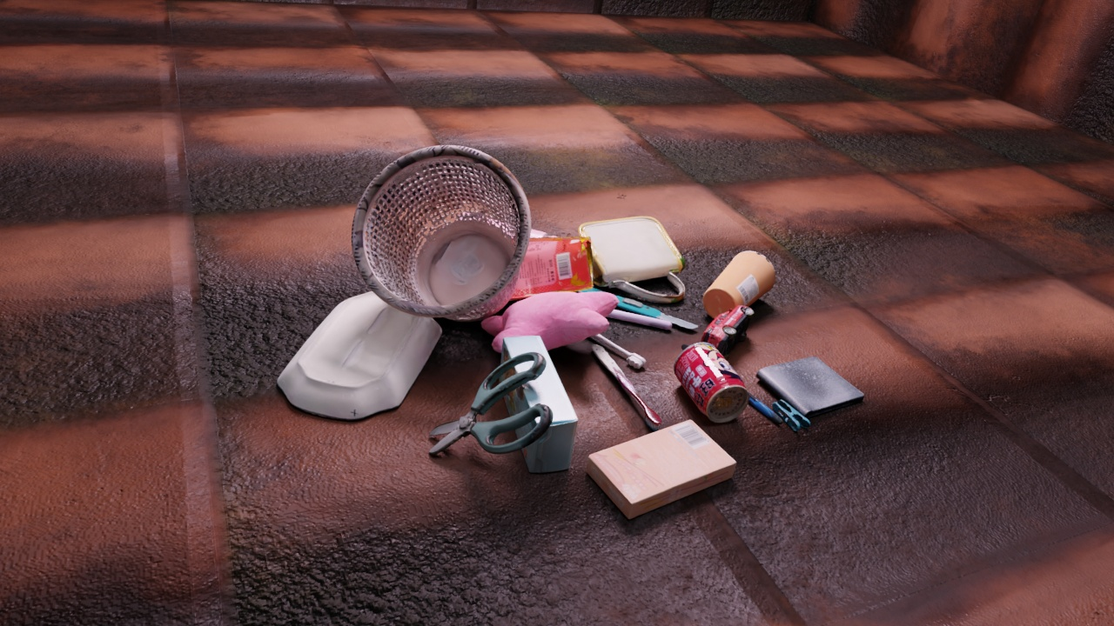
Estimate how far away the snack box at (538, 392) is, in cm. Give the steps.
Edge pixels: (515, 337), (562, 471)
Physical span ≈ 17.0 cm
Span in the image = √((562 - 515)² + (471 - 337)²) = 142 px
Focal length ≈ 800 px
Distance = focal length × physical span / span in the image = 800 × 17.0 / 142 = 95.8 cm
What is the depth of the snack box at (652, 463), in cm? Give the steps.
Edge pixels: (602, 490), (717, 443)
Physical span ≈ 14.3 cm
Span in the image = √((717 - 602)² + (490 - 443)²) = 124 px
Distance = focal length × physical span / span in the image = 800 × 14.3 / 124 = 92.3 cm
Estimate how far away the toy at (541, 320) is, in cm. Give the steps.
Edge pixels: (481, 324), (607, 318)
Physical span ≈ 17.4 cm
Span in the image = √((607 - 481)² + (324 - 318)²) = 126 px
Distance = focal length × physical span / span in the image = 800 × 17.4 / 126 = 110.5 cm
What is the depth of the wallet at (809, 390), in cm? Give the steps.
Edge pixels: (756, 374), (863, 397)
Physical span ≈ 15.1 cm
Span in the image = √((863 - 756)² + (397 - 374)²) = 109 px
Distance = focal length × physical span / span in the image = 800 × 15.1 / 109 = 110.8 cm
